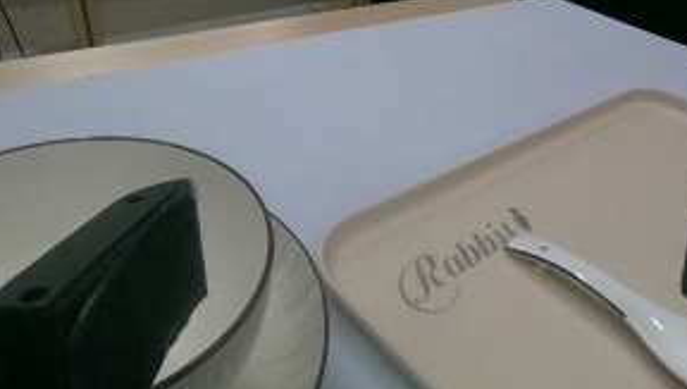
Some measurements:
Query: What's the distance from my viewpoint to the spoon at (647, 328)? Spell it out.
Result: nine inches
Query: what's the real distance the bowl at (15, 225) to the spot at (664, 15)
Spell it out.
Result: fifty inches
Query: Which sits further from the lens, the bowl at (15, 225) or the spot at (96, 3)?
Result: the spot at (96, 3)
